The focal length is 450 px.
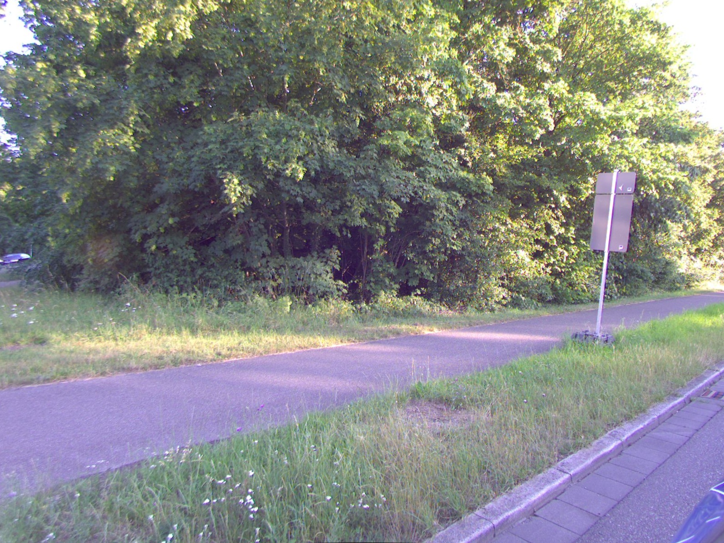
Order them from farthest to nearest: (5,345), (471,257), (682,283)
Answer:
(682,283)
(471,257)
(5,345)

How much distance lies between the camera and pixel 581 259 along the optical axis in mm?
15503

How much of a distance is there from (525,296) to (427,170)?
5246mm

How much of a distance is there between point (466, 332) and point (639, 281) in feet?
52.9

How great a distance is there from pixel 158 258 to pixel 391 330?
553 centimetres

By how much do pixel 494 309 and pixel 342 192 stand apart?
5617 mm

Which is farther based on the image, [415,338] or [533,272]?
[533,272]

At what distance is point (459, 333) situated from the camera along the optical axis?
8.72m

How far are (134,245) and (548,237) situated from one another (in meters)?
12.5

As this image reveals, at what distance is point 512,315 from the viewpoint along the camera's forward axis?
11241 millimetres

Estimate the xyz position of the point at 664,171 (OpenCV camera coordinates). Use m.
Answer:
(8.88, -2.82, 13.11)

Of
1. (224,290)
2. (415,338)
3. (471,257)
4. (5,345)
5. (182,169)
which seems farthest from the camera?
(471,257)

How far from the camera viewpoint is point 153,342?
21.6ft

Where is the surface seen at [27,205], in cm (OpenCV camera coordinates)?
(-1061, -201, 1431)

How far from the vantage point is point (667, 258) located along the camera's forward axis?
23.2m

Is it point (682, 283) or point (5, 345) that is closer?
point (5, 345)

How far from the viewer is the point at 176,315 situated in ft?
29.8

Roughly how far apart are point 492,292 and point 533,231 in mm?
2132

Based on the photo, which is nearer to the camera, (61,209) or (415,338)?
(415,338)

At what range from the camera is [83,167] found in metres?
8.21

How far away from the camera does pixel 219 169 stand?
8.47 meters

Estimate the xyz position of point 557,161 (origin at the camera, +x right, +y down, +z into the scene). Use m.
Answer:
(5.93, -3.21, 13.52)

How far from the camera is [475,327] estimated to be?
9491mm
